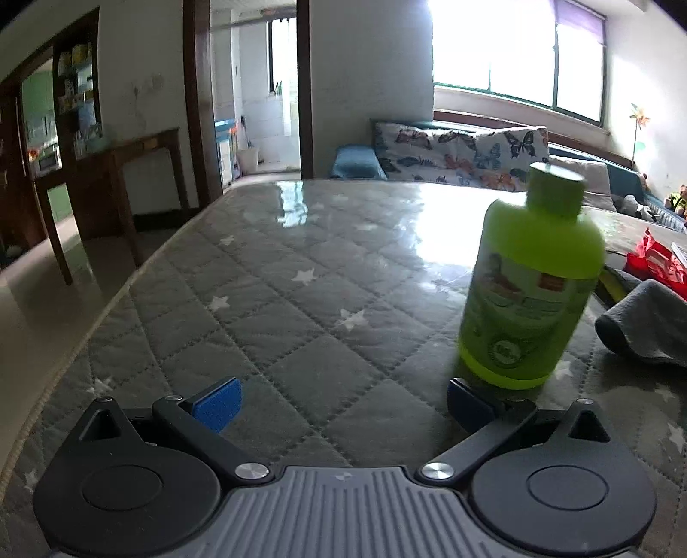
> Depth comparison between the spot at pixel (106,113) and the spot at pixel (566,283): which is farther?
the spot at pixel (106,113)
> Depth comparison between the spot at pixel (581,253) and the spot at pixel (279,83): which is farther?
the spot at pixel (279,83)
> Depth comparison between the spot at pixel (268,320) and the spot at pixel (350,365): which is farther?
the spot at pixel (268,320)
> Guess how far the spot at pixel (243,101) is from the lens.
approx. 363.2cm
